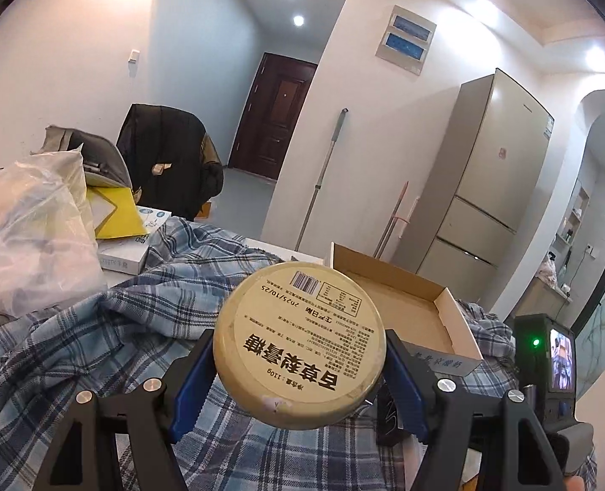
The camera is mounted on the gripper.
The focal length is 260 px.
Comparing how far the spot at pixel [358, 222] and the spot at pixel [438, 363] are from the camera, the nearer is the spot at pixel [438, 363].
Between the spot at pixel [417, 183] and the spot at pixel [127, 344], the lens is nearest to the spot at pixel [127, 344].
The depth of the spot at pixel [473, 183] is 1.118 meters.
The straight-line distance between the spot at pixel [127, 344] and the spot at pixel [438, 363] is 0.344 meters.
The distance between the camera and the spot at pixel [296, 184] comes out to 1.693 meters.
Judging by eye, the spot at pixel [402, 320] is 0.360 meters from the camera.
